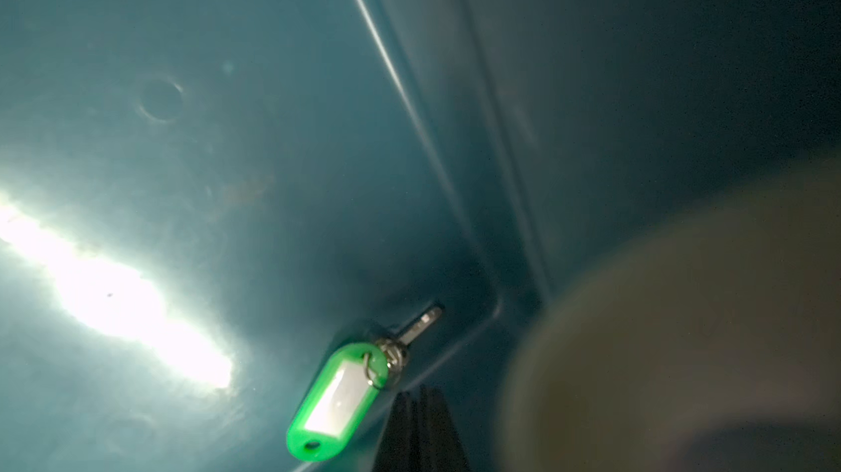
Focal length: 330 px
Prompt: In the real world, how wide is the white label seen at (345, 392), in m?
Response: 0.013 m

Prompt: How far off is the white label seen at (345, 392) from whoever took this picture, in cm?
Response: 11.4 cm

